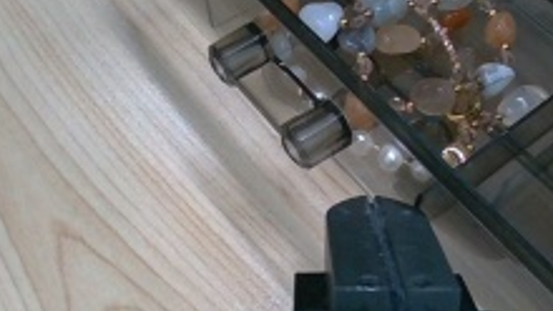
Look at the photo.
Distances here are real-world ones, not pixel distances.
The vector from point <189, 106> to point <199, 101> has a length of 0.4 cm.
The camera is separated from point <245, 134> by 17.2 cm.
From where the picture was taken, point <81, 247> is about 15.7 cm away.
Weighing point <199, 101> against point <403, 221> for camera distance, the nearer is point <403, 221>.
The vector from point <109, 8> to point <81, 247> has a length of 9.1 cm.
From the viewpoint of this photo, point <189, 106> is 17.9 cm away.
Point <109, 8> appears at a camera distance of 20.5 cm.
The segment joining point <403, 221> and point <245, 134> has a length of 9.6 cm.
